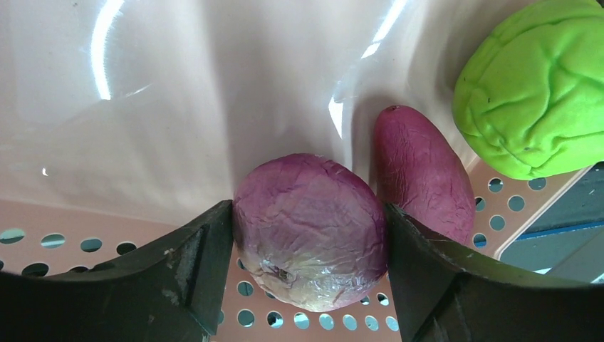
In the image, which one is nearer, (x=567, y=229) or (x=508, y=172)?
(x=508, y=172)

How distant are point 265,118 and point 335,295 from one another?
0.271ft

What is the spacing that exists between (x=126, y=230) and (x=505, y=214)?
200 mm

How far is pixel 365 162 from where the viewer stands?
6.77 inches

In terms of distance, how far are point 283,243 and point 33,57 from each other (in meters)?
0.114

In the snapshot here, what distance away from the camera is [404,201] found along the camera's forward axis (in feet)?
0.464

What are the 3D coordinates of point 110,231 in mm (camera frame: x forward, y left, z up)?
(154, 99, -30)

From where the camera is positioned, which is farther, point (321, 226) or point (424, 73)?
point (424, 73)

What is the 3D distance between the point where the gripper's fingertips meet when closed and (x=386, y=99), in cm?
6.7

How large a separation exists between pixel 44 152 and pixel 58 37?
0.053 metres

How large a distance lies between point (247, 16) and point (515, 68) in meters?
0.101

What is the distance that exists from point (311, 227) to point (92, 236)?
0.371 feet

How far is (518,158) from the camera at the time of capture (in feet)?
0.395

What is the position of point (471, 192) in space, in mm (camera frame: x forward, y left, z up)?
(147, -79, -10)

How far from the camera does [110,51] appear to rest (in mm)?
116

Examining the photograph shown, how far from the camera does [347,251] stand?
0.363 feet

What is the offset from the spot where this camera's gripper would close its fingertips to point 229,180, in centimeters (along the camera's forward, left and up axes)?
(1.2, 4.1, 1.4)

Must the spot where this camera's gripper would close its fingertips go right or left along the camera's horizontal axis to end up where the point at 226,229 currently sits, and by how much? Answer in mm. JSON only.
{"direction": "left", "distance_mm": 34}

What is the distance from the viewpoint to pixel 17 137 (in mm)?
127

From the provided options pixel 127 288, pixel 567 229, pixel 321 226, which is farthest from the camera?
pixel 567 229

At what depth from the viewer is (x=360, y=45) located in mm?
133

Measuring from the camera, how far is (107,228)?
15.4cm

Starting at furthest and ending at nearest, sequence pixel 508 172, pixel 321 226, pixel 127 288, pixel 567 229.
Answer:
pixel 567 229, pixel 508 172, pixel 321 226, pixel 127 288

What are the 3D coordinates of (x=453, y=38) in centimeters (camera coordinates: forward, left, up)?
(13.8, -6.6, 6.0)

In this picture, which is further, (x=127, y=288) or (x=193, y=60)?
(x=193, y=60)

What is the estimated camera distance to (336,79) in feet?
0.458

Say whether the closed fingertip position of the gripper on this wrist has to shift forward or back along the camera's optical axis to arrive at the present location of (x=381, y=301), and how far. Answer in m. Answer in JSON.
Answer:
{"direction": "forward", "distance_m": 0.023}
